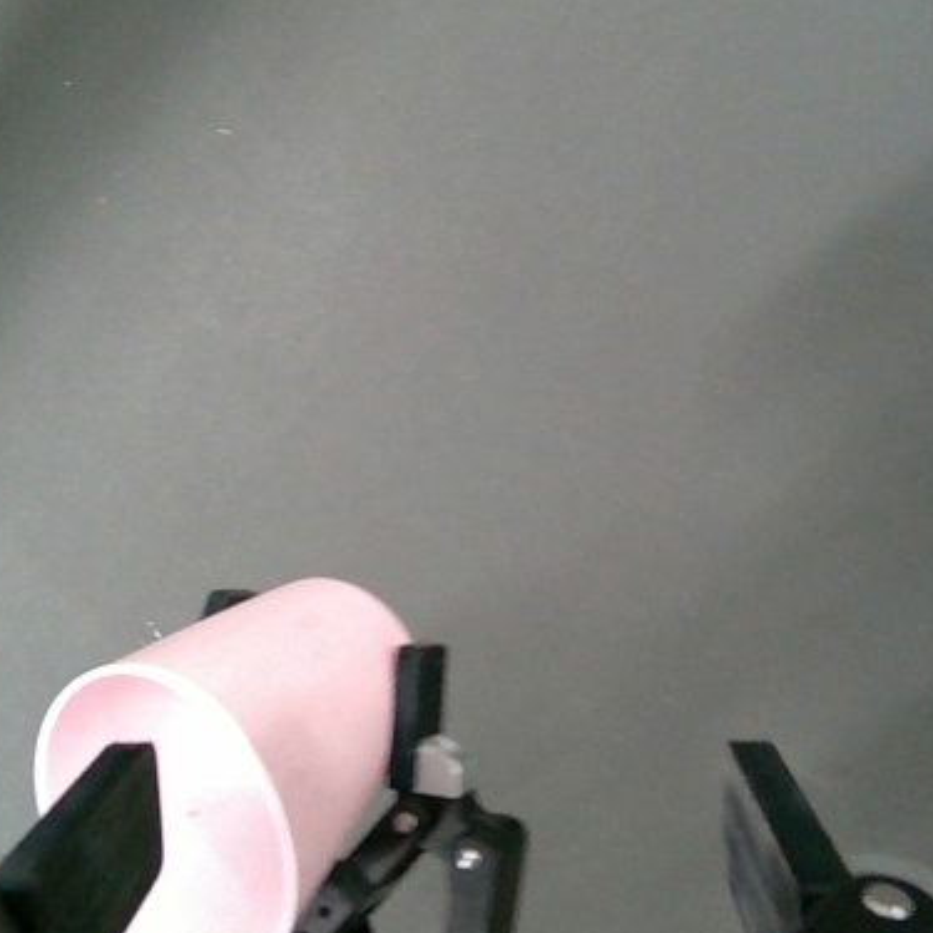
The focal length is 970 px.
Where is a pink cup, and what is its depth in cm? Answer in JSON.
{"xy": [262, 705], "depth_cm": 21.1}
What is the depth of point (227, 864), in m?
0.231
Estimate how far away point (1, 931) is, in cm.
10.3
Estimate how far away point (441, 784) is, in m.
0.248
